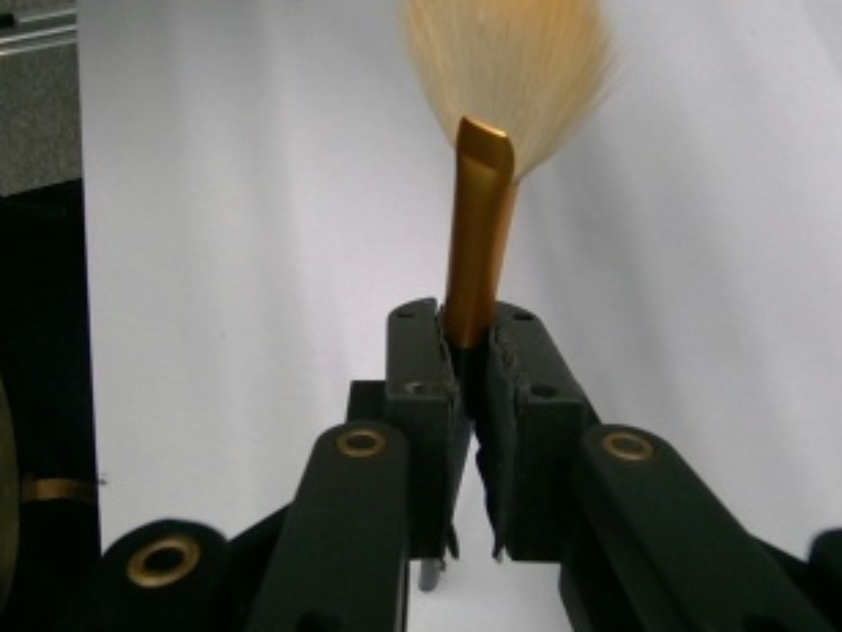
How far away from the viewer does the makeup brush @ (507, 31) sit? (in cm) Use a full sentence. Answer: The depth of the makeup brush @ (507, 31) is 8.0 cm.
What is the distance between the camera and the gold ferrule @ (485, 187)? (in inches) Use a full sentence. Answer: The gold ferrule @ (485, 187) sits 3.3 in from the camera.
